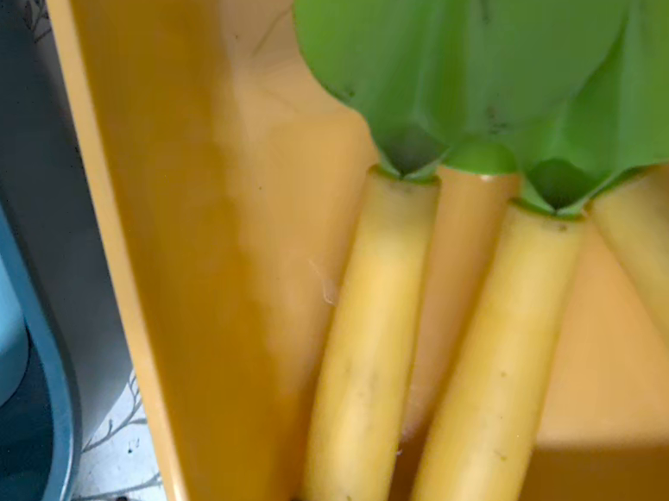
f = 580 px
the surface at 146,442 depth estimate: 20 centimetres
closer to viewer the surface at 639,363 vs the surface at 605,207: The surface at 605,207
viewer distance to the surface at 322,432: 16 centimetres
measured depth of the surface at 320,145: 17 centimetres
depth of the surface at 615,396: 18 centimetres
